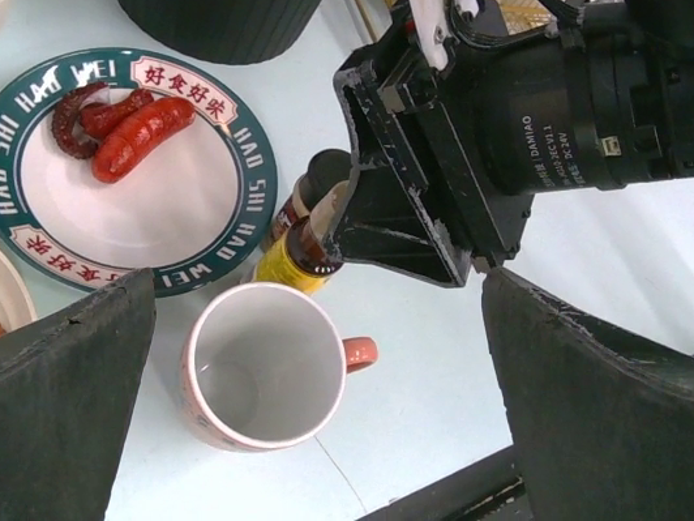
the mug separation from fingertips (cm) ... 21.5
